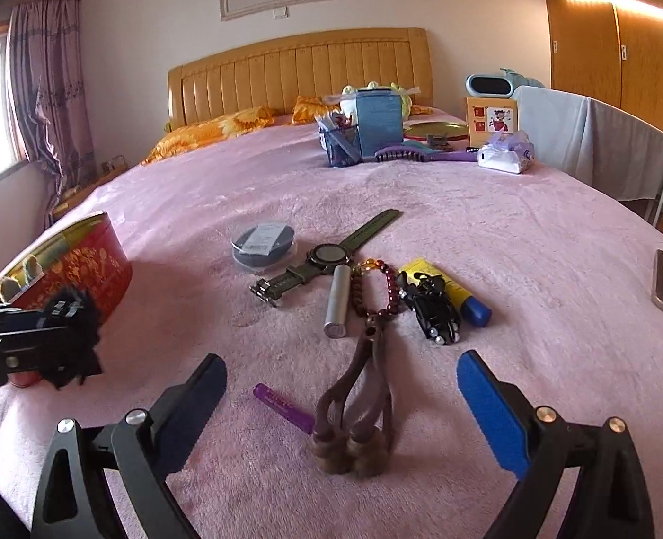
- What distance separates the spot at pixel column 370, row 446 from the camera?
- About 10.9 cm.
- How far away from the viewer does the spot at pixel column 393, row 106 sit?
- 62.8 cm from the camera.
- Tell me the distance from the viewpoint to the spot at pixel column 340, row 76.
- Its depth is about 152.0 cm.
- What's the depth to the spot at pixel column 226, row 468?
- Roughly 12.1 cm from the viewpoint.
